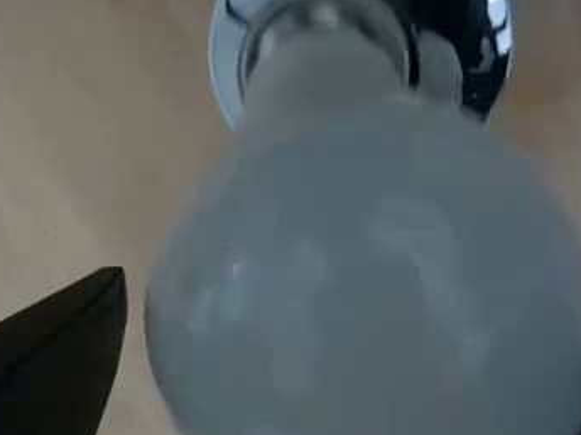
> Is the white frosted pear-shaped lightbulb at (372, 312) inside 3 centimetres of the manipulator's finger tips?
No
